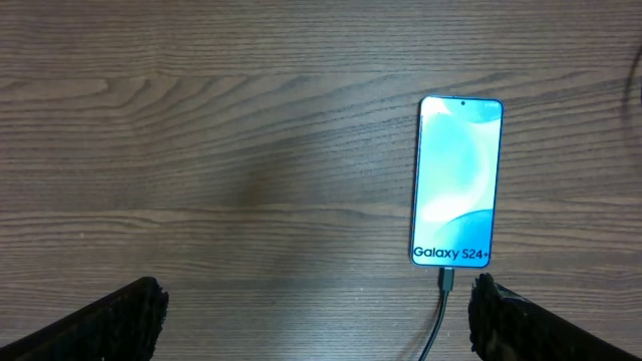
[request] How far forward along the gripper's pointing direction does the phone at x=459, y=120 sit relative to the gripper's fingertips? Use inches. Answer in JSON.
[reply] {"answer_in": 8.6}
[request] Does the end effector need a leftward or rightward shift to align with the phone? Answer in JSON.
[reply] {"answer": "right"}
